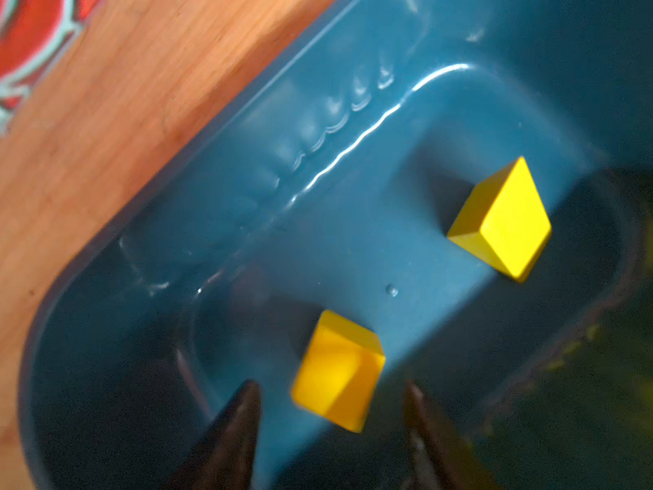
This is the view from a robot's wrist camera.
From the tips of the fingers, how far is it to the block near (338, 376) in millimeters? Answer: 14 mm in a straight line.
